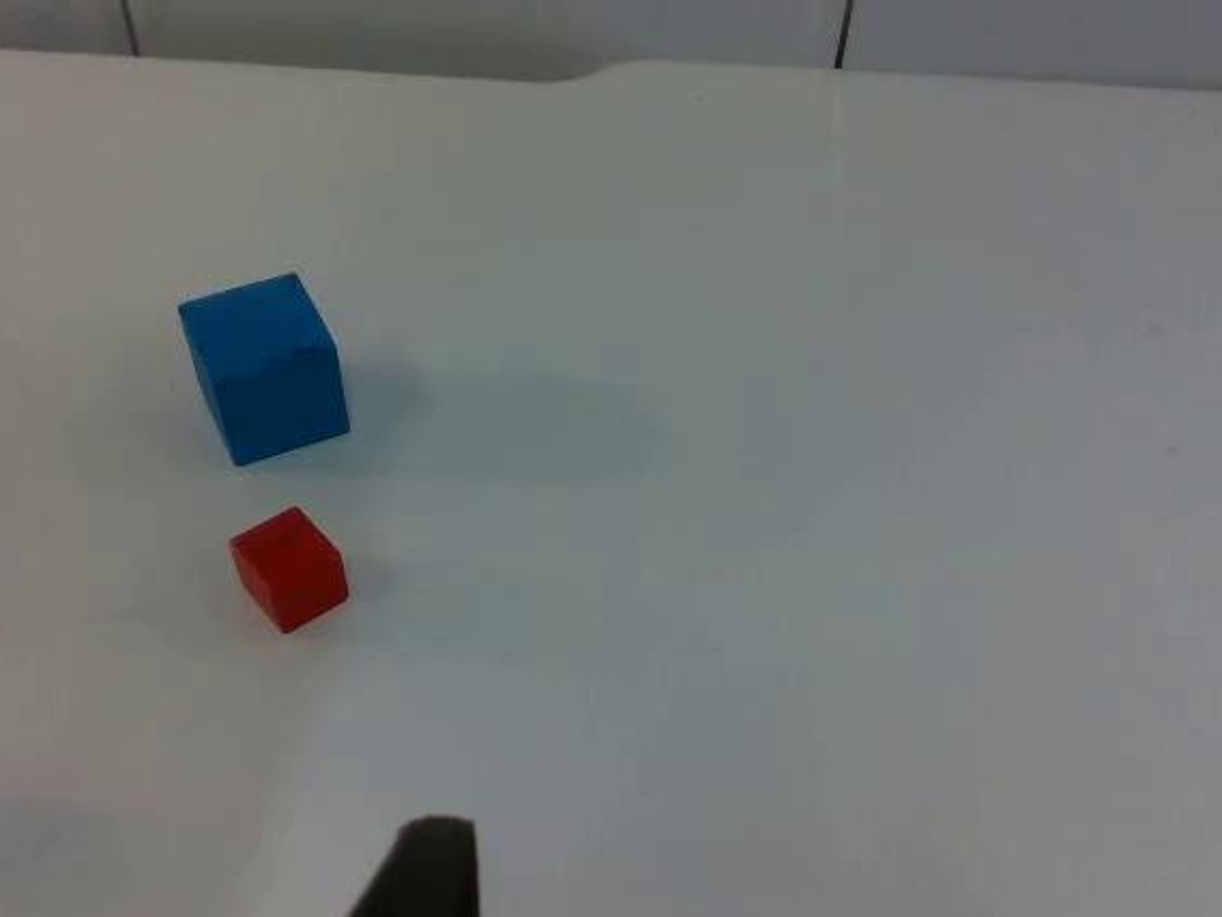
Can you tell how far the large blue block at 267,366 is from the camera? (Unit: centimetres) 49.5 cm, roughly.
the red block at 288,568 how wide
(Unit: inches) About 1.4 in.
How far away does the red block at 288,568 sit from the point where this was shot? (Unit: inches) 18.1 in or so.
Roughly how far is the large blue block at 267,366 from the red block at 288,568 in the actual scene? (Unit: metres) Just about 0.084 m.
